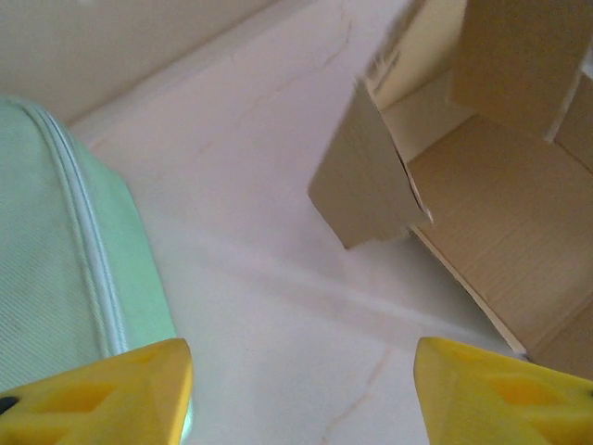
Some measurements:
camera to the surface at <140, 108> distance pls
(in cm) Depth: 31.3 cm.
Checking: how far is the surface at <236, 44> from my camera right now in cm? It's 33.8 cm away.
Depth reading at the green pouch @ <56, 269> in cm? Maybe 17.4 cm.
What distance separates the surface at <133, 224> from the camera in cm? Approximately 25.5 cm.
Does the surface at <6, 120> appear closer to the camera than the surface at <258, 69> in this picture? yes
